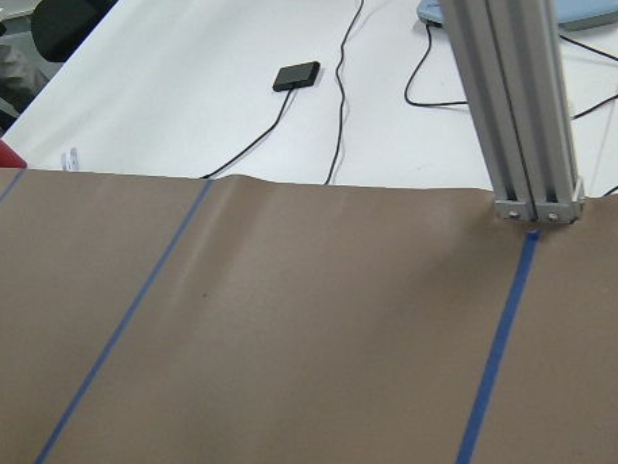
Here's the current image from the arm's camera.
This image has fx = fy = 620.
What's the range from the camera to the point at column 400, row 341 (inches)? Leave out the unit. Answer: 20.1
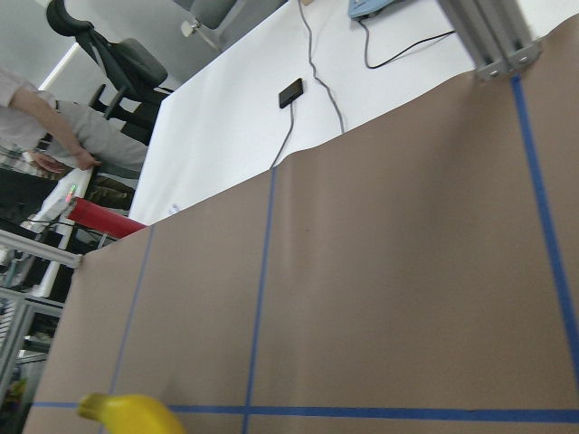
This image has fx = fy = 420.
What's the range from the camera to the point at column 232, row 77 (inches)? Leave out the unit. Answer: 51.5
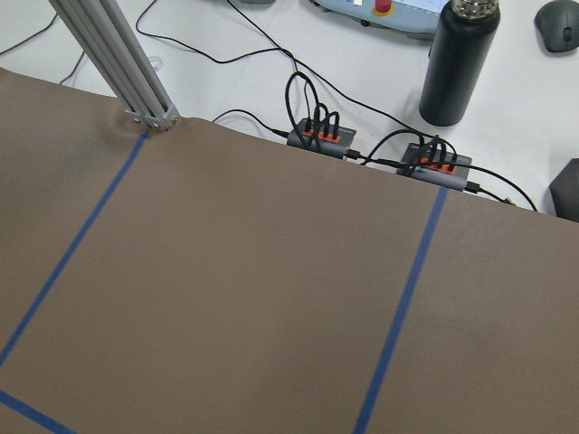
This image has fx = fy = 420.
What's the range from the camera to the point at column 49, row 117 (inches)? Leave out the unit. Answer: 24.5
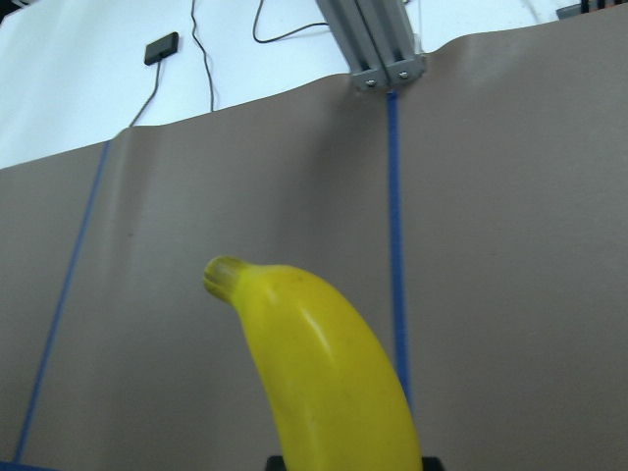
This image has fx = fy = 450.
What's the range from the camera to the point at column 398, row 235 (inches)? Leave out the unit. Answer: 14.8
